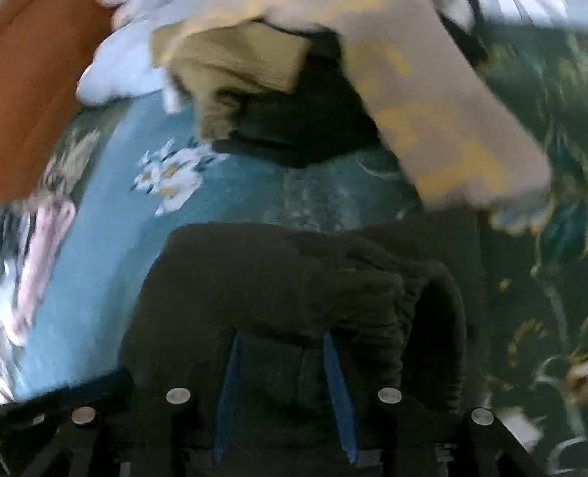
Looking at this photo, what's the depth of the spot at pixel (x=324, y=23)?
a) 0.199 m
b) 0.371 m
Answer:
a
Answer this for the image: the spot at pixel (x=343, y=210) closer to the camera than the spot at pixel (x=536, y=339)?
a) Yes
b) No
Answer:
b
Am I right that the spot at pixel (x=71, y=139) is closer to the camera than the spot at pixel (x=327, y=217), or not?
a) Yes
b) No
Answer:
b
Is the camera more than 0.83 m away from the spot at pixel (x=148, y=225)?
a) No
b) Yes
Answer:
a
depth of the spot at pixel (x=429, y=88)
a) 0.113 m
b) 0.405 m
c) 0.060 m
d) 0.214 m
Answer:
d
Can you measure the spot at pixel (x=148, y=225) to the spot at pixel (x=324, y=23)?
a) 0.180 m
b) 0.293 m
Answer:
b
how far the spot at pixel (x=536, y=339) from the spot at pixel (x=71, y=139)
a) 0.346 m
b) 1.086 m
c) 1.926 m
d) 0.613 m
Answer:
b
